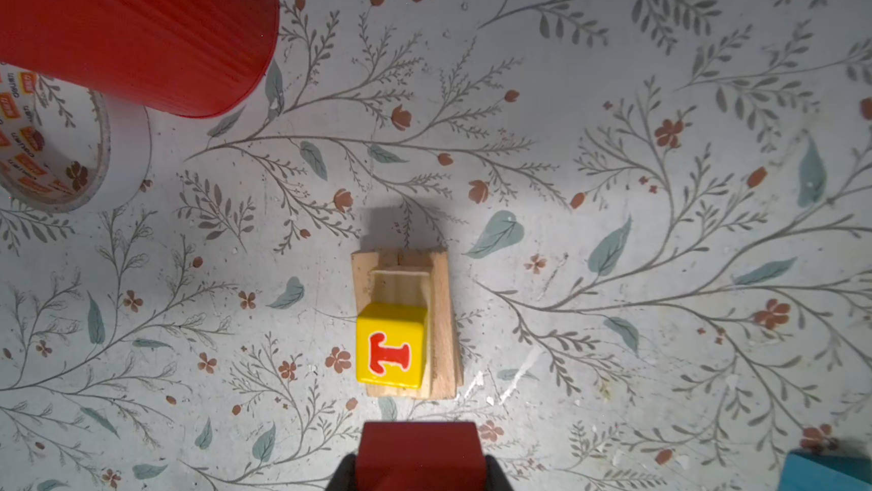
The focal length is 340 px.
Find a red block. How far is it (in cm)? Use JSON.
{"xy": [420, 473], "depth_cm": 8.0}
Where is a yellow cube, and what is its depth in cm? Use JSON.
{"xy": [393, 334], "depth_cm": 14.3}
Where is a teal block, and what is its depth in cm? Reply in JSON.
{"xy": [826, 484], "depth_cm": 18.4}
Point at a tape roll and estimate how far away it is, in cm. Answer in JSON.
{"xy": [64, 152], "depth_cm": 21.5}
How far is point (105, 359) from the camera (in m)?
0.242
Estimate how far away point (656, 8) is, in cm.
16.2
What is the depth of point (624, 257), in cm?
18.5
